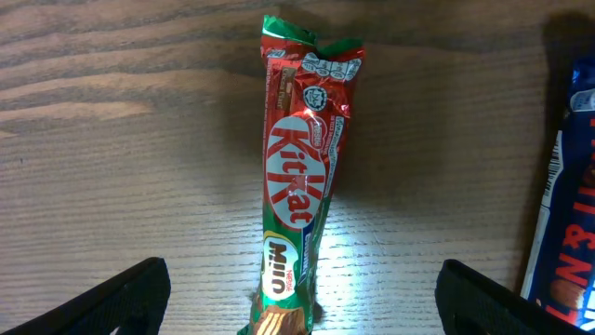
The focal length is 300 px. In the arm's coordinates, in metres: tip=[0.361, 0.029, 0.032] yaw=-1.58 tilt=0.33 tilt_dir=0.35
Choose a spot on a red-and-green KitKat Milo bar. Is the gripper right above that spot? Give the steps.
Red-and-green KitKat Milo bar: pixel (302, 177)
Where the gripper would land: (302, 252)
Gap right in the picture: about 0.000 m
Gap up in the picture: about 0.028 m
Picture right, in the arm's axes = (cos(yaw), sin(yaw)) = (cos(-1.58), sin(-1.58)) = (-0.009, -1.000)
Picture up, in the arm's axes = (-sin(yaw), cos(yaw)) = (1.000, -0.009)
Move = gap right * picture right + gap up * picture up = 0.000 * (-0.009, -1.000) + 0.028 * (1.000, -0.009) = (0.028, 0.000) m
Target = tip + move = (0.361, 0.029) + (0.028, 0.000) = (0.389, 0.029) m
Distance to move = sqrt(0.028^2 + 0.000^2) = 0.028 m
Lined up (within 0.02 m)? 0.028 >= 0.02, so no
